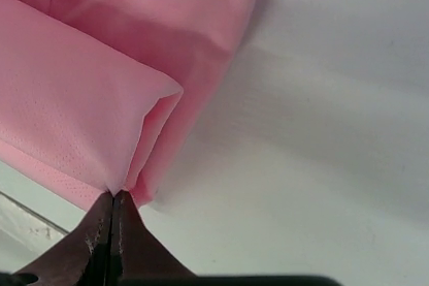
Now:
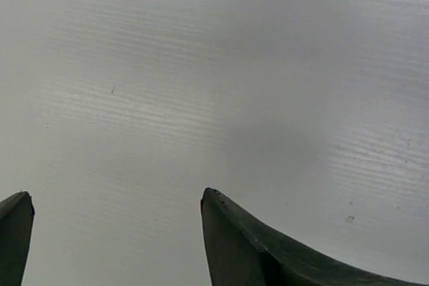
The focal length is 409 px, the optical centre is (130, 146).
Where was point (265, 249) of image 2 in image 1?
on the gripper
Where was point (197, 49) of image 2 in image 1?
out of view
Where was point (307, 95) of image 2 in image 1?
out of view
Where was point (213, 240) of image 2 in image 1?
on the gripper
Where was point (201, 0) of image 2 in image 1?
out of view
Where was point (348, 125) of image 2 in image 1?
out of view
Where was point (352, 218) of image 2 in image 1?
out of view
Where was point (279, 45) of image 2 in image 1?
out of view
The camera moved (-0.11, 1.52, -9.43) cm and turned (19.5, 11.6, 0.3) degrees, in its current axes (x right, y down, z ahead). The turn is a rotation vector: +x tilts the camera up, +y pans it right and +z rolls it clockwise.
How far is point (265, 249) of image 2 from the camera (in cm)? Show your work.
Match in image 1: it moves with the camera, so can't triangulate
Depth by eye: about 9.0 cm
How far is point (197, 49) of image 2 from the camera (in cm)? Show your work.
Match in image 1: out of view, so can't triangulate
Depth by eye: about 24.1 cm
